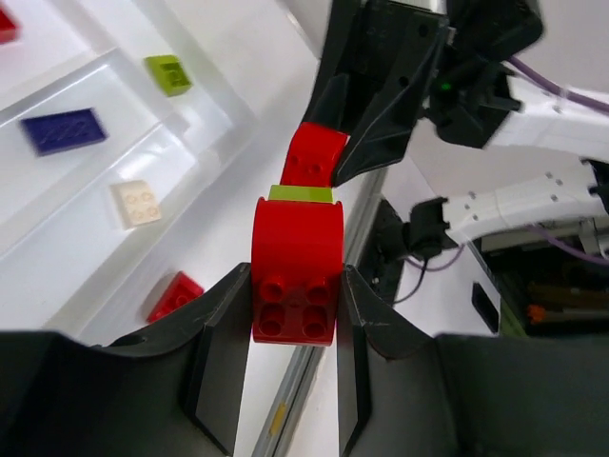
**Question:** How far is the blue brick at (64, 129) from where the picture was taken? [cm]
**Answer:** 34.3 centimetres.

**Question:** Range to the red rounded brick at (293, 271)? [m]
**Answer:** 0.132 metres.

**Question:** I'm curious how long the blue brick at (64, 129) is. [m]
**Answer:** 0.063 metres.

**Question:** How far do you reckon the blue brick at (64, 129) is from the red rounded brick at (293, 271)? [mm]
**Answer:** 323 millimetres.

